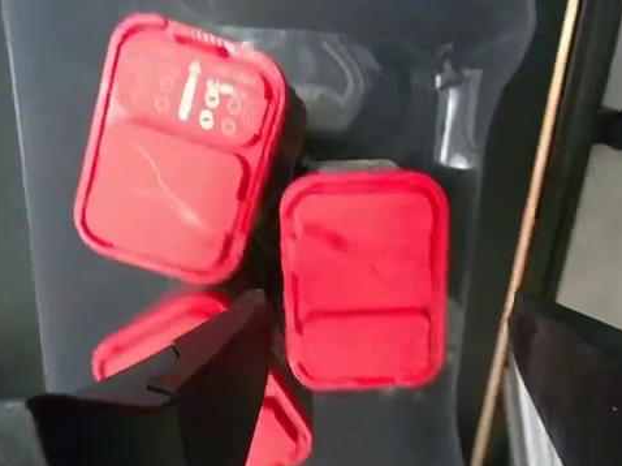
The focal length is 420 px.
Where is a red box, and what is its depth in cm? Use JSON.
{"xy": [363, 219], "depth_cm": 12.0}
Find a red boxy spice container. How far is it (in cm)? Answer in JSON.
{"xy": [195, 106], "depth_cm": 11.6}
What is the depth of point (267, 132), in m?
0.12
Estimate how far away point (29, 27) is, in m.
0.18
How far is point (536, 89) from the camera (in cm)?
19.8
